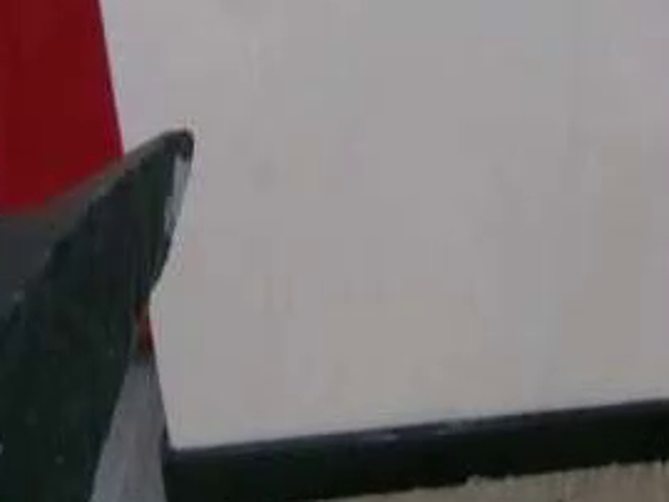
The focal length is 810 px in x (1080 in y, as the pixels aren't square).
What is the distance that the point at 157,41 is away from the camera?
58.4 cm

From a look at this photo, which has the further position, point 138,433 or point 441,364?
point 138,433

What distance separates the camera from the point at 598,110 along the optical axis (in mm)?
596

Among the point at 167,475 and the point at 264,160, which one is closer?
the point at 264,160

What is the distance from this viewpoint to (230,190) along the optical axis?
0.63 metres

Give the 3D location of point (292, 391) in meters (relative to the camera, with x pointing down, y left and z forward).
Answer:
(0.089, 0.033, 0.709)

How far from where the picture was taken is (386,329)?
2.237 ft

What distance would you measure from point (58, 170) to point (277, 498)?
30.4 centimetres

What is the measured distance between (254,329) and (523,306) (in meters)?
0.22

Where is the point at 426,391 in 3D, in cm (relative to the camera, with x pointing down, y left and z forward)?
(9.1, -8.2, 70.7)

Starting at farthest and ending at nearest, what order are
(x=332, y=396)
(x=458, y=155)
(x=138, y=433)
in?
1. (x=138, y=433)
2. (x=332, y=396)
3. (x=458, y=155)

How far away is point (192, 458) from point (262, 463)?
0.197 feet

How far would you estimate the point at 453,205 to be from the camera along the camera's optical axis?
2.076 ft

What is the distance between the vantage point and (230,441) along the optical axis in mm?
732

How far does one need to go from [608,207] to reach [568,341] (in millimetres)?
103

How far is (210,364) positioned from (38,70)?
25.3 cm

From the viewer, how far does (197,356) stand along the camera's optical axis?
69.6cm

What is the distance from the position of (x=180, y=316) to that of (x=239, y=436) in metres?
0.10

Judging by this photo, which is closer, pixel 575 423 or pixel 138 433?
pixel 575 423

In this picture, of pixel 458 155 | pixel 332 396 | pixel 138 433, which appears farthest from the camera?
pixel 138 433

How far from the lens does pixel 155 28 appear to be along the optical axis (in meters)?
0.58

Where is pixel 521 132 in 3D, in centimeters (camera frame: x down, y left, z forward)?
(-6.8, -14.4, 60.5)

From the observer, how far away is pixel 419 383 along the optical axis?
70.4 cm
